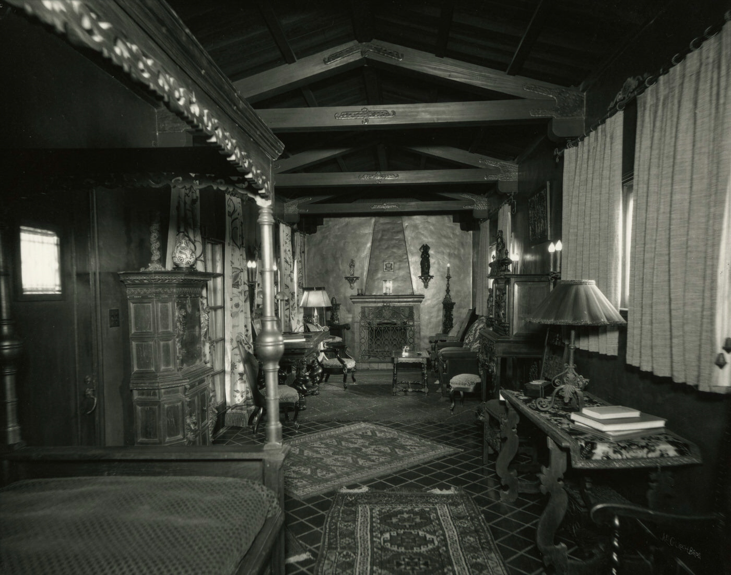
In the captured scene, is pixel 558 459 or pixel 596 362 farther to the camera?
pixel 596 362

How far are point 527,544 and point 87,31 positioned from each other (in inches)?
131

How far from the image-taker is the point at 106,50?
41.9 inches

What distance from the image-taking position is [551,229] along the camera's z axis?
4.58 metres

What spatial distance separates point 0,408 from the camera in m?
2.18

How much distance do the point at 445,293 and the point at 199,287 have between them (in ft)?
22.7

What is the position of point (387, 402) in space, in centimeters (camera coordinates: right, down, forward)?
(33, 175, 621)

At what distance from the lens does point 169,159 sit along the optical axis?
2590mm

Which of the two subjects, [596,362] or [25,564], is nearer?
[25,564]

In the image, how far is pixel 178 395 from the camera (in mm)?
3740

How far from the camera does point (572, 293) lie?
2.67 metres

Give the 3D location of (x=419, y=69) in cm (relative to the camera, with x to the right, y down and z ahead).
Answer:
(57, -230, 430)

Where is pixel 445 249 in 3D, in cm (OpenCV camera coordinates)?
(199, -94, 1014)

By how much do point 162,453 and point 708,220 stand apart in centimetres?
309

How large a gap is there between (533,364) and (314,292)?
378 centimetres

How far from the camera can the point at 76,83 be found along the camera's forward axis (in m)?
3.14

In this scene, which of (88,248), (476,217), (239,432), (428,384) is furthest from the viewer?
(476,217)

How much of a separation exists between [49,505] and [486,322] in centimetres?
561

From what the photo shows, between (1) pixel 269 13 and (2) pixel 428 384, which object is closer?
(1) pixel 269 13

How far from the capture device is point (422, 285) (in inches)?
400

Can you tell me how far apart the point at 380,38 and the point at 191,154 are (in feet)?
9.36

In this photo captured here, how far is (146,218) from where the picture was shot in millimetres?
3939

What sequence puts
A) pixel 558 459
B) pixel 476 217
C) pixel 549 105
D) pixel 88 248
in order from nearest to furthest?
pixel 558 459
pixel 88 248
pixel 549 105
pixel 476 217
